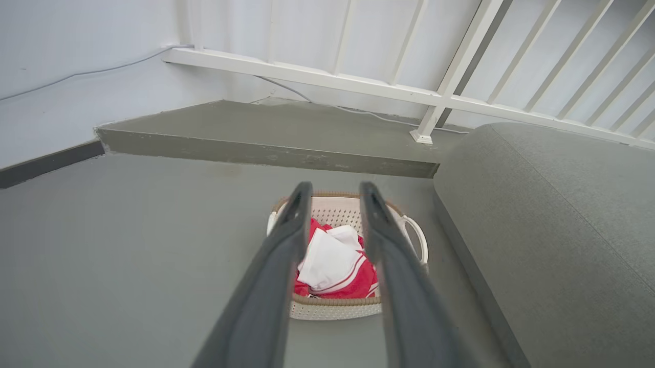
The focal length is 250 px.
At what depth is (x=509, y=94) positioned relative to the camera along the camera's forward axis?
0.986 metres

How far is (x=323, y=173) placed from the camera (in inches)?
31.54

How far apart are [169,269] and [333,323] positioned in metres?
0.339

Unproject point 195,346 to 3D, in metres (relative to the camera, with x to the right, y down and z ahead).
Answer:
(-0.219, 0.287, 0.405)

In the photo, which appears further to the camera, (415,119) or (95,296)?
(415,119)

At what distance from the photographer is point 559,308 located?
1.176 ft

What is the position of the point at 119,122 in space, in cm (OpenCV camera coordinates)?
(-55.6, -14.4, 65.5)

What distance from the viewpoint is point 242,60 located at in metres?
0.690

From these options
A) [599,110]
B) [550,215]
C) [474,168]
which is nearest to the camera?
[550,215]

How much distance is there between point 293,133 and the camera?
0.810 metres

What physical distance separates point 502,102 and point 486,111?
0.587 feet

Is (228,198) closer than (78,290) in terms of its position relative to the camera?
No

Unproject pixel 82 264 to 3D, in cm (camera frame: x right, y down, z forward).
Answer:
(-46.4, 17.0, 45.0)

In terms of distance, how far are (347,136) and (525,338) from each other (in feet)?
2.223

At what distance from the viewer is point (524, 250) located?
425mm

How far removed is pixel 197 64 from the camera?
0.674 metres

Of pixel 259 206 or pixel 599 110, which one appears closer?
pixel 259 206

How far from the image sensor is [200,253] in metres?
0.523

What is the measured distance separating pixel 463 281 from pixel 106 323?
2.390 ft

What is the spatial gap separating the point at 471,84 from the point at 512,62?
212 millimetres

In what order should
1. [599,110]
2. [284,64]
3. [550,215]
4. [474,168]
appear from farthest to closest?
[599,110] → [284,64] → [474,168] → [550,215]

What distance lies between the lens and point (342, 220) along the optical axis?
0.578 m

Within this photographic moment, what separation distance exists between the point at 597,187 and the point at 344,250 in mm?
469
